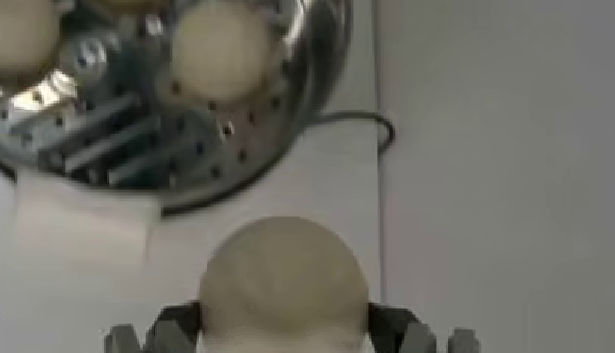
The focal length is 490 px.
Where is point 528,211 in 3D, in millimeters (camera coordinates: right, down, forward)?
(266, 44, 626)

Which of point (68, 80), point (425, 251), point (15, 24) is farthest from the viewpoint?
point (425, 251)

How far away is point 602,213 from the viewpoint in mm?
660

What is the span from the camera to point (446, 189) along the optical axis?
0.596m

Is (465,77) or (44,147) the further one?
(465,77)

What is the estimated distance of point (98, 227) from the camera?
327 mm

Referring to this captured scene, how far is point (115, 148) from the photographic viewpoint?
0.353 metres

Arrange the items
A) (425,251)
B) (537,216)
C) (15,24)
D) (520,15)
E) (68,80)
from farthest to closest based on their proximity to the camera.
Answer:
(520,15) > (537,216) > (425,251) > (68,80) > (15,24)

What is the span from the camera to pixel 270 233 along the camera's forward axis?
234 millimetres

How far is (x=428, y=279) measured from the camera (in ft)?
1.828

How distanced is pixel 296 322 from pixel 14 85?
27.3cm

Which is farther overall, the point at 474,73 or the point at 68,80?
the point at 474,73

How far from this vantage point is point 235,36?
1.207 feet

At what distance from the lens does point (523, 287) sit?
594 millimetres

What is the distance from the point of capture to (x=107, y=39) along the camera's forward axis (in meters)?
0.371

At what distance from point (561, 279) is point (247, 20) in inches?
19.11

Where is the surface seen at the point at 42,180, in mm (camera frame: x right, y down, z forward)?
(-172, 2, 305)

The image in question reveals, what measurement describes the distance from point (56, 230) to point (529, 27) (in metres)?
0.656

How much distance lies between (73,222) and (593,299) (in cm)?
59.5

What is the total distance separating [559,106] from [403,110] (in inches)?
9.21

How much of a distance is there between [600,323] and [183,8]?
0.588m

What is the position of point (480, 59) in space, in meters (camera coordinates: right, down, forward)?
(0.220, -0.150, 0.667)

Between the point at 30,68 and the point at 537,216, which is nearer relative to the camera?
the point at 30,68
